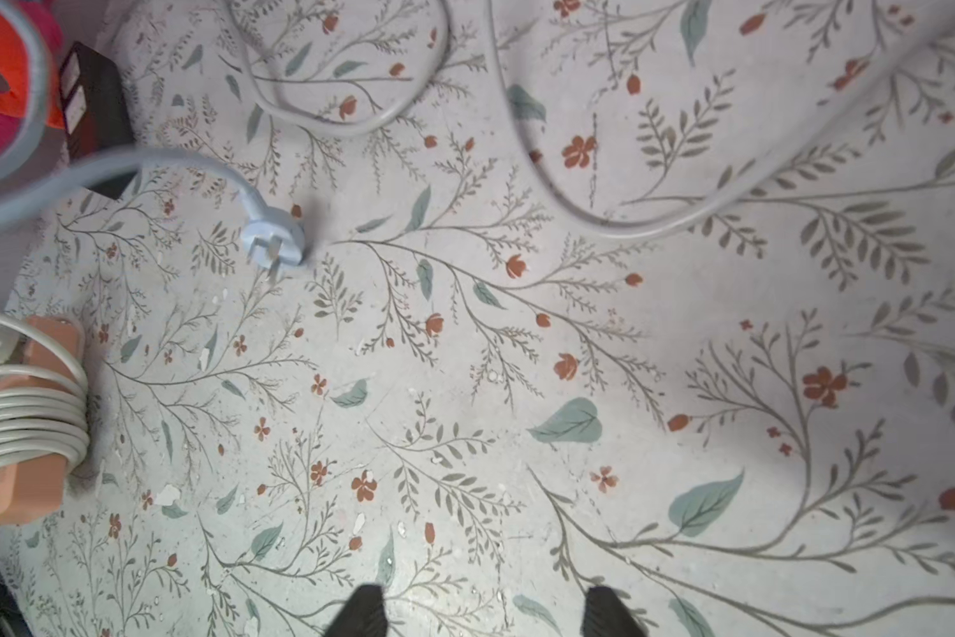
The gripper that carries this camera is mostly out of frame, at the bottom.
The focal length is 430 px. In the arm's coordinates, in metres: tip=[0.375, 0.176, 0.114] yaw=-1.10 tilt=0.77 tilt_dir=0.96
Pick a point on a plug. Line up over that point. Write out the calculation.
Plug: pixel (273, 237)
Where the gripper would land: (584, 538)
Error right in the picture ≈ -0.192 m
Error up in the picture ≈ 0.164 m
Picture right, in the arm's axes = (cos(yaw), sin(yaw)) = (cos(-1.10), sin(-1.10)) = (0.454, -0.891)
Picture up, in the arm's axes = (-sin(yaw), cos(yaw)) = (0.891, 0.454)
Move = error right * picture right + error up * picture up = -0.192 * (0.454, -0.891) + 0.164 * (0.891, 0.454) = (0.059, 0.246) m
Goal = tip + move = (0.375, 0.176) + (0.059, 0.246) = (0.434, 0.422) m
Length of the move = sqrt(0.059^2 + 0.246^2) = 0.253 m
Already lined up (within 0.02 m)? 0.253 >= 0.02, so no
